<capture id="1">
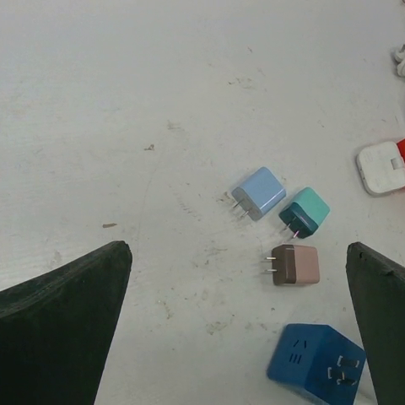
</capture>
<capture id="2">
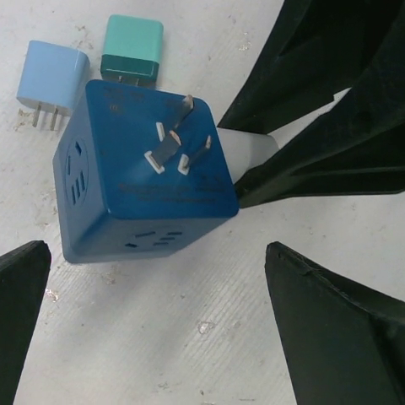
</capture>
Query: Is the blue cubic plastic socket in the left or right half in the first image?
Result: right
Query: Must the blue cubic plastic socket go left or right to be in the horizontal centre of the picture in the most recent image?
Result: right
